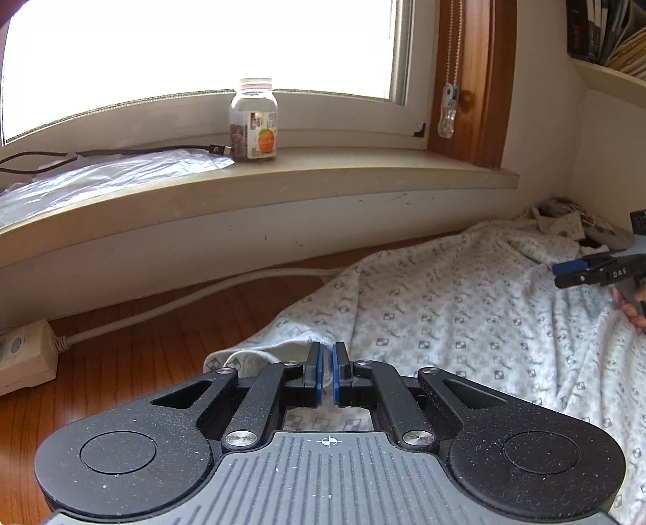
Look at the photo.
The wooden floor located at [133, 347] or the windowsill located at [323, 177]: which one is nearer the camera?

Closer: the wooden floor

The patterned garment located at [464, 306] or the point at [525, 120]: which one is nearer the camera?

Closer: the patterned garment located at [464, 306]

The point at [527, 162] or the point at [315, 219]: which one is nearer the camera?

Closer: the point at [315, 219]

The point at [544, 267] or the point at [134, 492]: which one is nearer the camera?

Closer: the point at [134, 492]

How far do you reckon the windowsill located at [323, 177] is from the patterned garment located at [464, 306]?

17.9 cm

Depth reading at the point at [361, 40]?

About 35.9 cm from the camera.

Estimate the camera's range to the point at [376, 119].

Approximately 41.2 cm.

